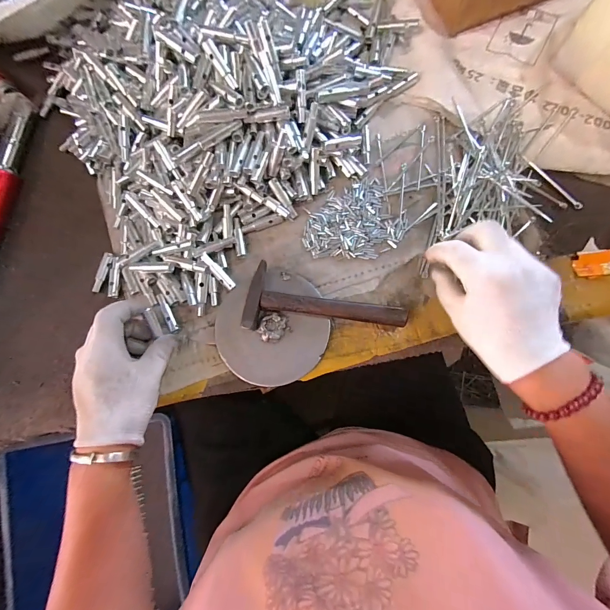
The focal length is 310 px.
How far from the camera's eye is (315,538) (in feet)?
0.82

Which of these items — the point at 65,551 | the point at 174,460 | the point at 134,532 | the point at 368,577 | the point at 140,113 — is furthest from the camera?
the point at 174,460

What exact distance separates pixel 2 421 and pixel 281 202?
42.1 centimetres

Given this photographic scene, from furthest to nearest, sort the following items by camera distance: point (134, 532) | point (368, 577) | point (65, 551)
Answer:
point (134, 532) > point (65, 551) > point (368, 577)

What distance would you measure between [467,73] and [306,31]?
0.21 metres

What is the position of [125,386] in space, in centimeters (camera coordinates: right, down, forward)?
(-16.8, 7.6, 29.3)

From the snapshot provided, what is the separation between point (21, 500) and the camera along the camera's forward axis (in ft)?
1.81

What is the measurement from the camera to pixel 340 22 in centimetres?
40.0

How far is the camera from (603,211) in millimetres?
341

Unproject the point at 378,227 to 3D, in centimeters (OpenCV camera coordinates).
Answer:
(8.6, -9.0, 36.6)

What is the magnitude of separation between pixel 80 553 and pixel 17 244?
0.37 metres

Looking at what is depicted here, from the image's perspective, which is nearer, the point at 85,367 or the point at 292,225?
the point at 85,367

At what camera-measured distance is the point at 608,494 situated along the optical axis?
26.3cm

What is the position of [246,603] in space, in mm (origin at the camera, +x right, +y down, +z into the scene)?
(-42, 212, 222)

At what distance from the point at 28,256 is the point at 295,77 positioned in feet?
1.32

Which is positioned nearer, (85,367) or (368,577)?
(368,577)

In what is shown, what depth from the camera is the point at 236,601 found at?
0.23 meters

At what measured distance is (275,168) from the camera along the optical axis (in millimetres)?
359

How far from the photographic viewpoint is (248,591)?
0.23 meters

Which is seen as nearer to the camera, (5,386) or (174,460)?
(5,386)

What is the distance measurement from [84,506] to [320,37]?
0.55 metres

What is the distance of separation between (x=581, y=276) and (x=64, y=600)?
587mm

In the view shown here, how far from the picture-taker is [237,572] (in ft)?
0.81
